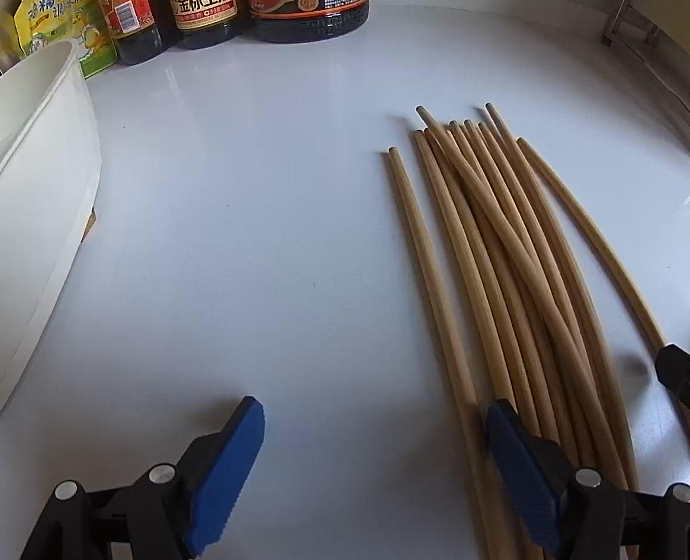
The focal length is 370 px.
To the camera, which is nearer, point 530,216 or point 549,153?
point 530,216

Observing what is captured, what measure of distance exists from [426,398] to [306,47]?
258 mm

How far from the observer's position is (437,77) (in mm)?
212

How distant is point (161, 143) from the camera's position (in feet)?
0.637

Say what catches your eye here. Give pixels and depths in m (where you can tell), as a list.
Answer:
- white oval plastic holder (15,243)
- glossy white desk (270,219): 0.159 m

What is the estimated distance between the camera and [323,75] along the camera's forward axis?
21.5cm

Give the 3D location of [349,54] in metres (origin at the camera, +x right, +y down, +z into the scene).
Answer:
(0.000, -0.166, 0.229)

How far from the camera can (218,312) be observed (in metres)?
0.139

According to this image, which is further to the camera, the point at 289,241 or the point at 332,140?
the point at 332,140

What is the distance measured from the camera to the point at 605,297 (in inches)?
5.29

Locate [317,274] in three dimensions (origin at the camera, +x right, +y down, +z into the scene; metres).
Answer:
(-0.011, -0.002, 0.145)

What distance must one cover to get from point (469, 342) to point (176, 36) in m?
0.363

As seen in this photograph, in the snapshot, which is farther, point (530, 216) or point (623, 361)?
point (530, 216)

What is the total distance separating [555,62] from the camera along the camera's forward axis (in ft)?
0.772

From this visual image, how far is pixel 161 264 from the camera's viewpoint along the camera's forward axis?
5.98 inches

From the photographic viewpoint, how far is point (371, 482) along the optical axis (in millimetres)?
108

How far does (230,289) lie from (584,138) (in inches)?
8.90

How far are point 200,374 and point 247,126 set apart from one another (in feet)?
0.461
